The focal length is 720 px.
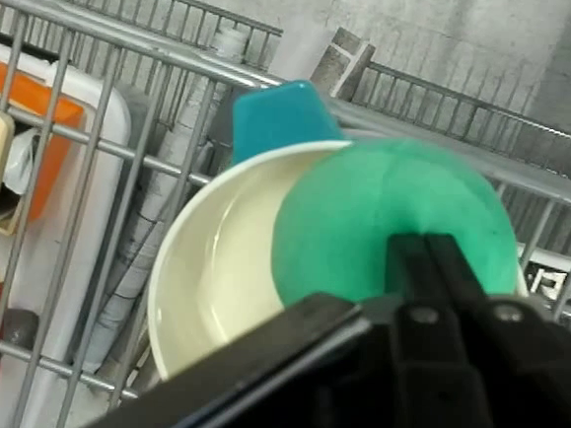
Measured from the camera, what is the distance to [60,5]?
0.949 ft

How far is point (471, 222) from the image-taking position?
0.567 ft

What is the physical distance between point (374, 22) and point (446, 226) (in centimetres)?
82.9

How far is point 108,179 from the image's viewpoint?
29.70 inches

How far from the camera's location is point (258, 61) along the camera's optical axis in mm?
860

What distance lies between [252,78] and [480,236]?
0.135m

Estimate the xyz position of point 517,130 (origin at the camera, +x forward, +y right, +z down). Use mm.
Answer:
(874, 282, -102)

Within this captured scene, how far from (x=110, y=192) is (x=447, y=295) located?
2.143 ft

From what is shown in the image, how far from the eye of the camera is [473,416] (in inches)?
3.68

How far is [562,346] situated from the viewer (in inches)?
4.66

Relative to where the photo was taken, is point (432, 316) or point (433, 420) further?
point (432, 316)

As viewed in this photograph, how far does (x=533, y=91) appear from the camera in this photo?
3.113 ft

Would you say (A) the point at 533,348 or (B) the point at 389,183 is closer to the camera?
(A) the point at 533,348

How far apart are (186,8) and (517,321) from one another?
0.807 metres

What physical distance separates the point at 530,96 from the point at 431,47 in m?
0.146

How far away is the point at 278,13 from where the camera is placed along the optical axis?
96.8 centimetres

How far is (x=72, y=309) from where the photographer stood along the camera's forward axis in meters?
0.802

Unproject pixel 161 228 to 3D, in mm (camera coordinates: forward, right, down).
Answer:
(883, -151, 17)

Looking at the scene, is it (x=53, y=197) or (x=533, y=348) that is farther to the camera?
(x=53, y=197)

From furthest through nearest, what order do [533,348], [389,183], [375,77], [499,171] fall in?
1. [375,77]
2. [499,171]
3. [389,183]
4. [533,348]

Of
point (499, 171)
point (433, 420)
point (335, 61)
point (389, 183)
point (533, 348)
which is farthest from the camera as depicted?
point (335, 61)

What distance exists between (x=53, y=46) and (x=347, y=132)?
2.365 ft

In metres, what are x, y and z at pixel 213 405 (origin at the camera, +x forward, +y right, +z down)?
(0.098, -0.010, 0.026)
